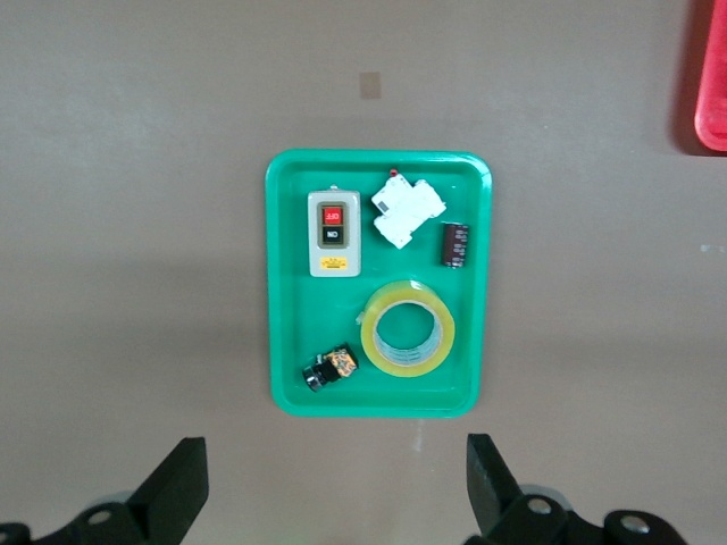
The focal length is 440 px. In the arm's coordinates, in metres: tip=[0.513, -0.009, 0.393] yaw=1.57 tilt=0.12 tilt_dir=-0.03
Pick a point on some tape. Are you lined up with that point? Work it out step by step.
Tape: at (400, 362)
Spot straight below the gripper: (359, 268)
Gap right in the picture ≈ 0.047 m
Gap up in the picture ≈ -0.119 m
Picture right, in the arm's axes = (cos(yaw), sin(yaw)) = (cos(1.57), sin(1.57)) = (0.001, 1.000)
Picture up, in the arm's axes = (-sin(yaw), cos(yaw)) = (-1.000, 0.001)
Move = gap right × picture right + gap up × picture up = 0.047 × (0.001, 1.000) + (-0.119) × (-1.000, 0.001) = (0.119, 0.047) m
Goal = tip + move = (0.513, -0.009) + (0.119, 0.047) = (0.632, 0.038) m
Length of the move = √(0.119² + 0.047²) = 0.128 m
Lined up (within 0.02 m)? 0.128 ≥ 0.02, so no
